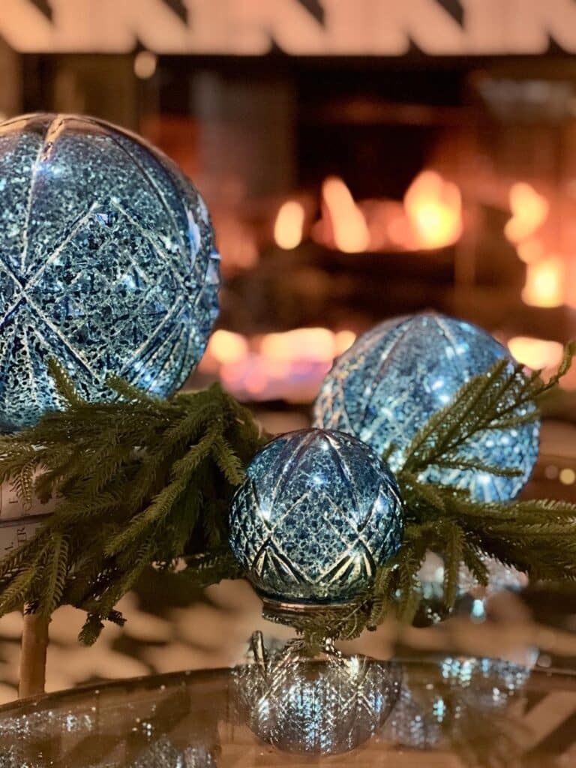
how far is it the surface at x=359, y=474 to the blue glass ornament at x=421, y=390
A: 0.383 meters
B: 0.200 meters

B

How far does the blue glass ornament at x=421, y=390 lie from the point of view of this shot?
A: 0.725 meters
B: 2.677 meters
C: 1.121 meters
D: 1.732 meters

C

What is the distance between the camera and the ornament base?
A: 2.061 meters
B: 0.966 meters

B

